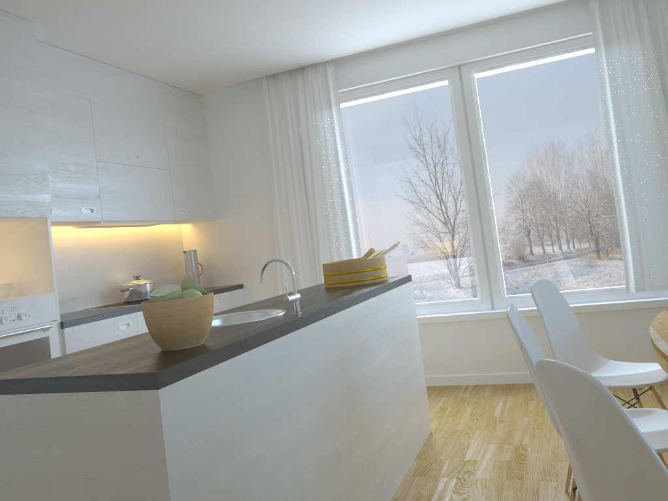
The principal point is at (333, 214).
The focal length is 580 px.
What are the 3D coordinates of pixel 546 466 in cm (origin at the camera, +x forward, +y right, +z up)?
(279, 103, -122)

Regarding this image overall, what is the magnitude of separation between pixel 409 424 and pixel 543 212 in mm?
2049

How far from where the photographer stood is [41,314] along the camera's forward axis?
3183mm

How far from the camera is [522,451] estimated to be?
301cm

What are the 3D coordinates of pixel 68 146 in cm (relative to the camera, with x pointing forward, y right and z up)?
(376, -173, 44)

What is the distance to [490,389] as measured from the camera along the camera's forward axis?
4210mm

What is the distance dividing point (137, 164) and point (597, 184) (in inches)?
134

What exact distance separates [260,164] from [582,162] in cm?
262

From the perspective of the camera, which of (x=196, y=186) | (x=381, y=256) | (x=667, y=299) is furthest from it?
(x=196, y=186)

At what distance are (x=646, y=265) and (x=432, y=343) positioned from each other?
1621 millimetres

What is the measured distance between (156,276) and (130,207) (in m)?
0.95

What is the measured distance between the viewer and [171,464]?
1.31 metres

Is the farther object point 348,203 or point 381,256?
point 348,203

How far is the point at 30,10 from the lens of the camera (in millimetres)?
3238

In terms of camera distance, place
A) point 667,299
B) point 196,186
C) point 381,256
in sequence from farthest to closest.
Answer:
point 196,186, point 667,299, point 381,256

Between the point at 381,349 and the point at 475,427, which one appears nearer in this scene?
the point at 381,349

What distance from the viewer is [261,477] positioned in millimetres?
1655

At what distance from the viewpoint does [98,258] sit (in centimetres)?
439

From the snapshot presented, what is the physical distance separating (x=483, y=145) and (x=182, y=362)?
139 inches

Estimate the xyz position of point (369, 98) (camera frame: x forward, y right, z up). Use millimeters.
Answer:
(4826, 297, 963)

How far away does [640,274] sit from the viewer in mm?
3926

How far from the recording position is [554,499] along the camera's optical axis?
2.45 meters

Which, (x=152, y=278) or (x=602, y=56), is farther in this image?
(x=152, y=278)
